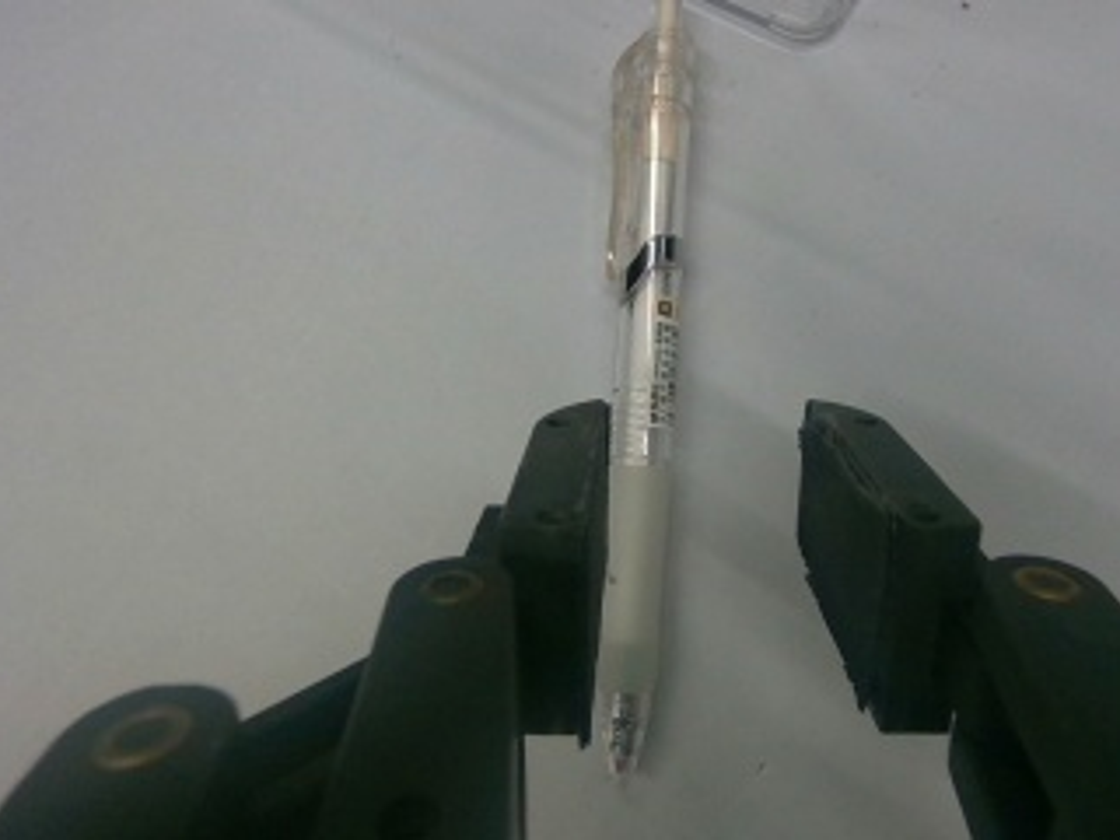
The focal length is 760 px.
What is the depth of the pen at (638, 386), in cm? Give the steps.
Actual span ~ 1.2 cm
Opposite edges: (614, 385), (677, 388)
Span in the image = sqrt((677 - 614)**2 + (388 - 385)**2) = 63 px
Depth = focal length * actual span / span in the image = 760 * 1.2 / 63 = 14.5 cm
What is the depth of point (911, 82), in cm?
14.7
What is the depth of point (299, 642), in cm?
15.0
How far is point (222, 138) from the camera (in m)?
0.174
